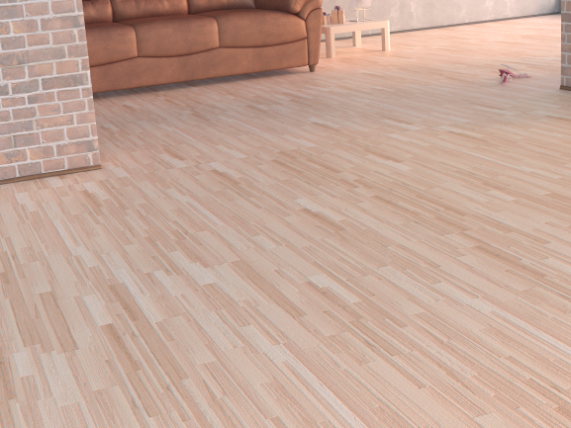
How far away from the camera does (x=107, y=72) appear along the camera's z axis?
5.50 m

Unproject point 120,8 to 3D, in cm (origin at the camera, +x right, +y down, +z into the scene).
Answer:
(-116, -144, 602)

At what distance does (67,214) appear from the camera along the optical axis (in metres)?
3.05

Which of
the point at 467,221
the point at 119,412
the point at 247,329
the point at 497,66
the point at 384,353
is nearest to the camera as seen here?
the point at 119,412

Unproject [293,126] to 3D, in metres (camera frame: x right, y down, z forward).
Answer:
(0.04, -0.43, 4.31)

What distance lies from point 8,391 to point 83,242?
38.0 inches

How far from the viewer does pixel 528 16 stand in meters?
8.78

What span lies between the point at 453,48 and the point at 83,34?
3930mm

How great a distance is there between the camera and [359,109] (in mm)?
4627

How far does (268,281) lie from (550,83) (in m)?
3.20

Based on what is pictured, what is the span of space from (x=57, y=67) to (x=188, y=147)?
74cm

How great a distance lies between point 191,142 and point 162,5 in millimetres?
2369

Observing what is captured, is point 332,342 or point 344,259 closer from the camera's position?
point 332,342

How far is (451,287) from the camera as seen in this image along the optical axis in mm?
2236

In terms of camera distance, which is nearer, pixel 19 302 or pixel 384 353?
pixel 384 353

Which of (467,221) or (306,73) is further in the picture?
(306,73)

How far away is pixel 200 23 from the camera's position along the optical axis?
18.6 ft

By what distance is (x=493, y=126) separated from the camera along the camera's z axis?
4.01m

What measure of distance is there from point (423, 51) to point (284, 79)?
1.43 metres

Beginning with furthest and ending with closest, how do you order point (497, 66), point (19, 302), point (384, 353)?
point (497, 66), point (19, 302), point (384, 353)

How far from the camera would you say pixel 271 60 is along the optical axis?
593 cm

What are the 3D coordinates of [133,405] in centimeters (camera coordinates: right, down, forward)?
(-30, 38, 174)

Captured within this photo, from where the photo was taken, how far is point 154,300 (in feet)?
7.39
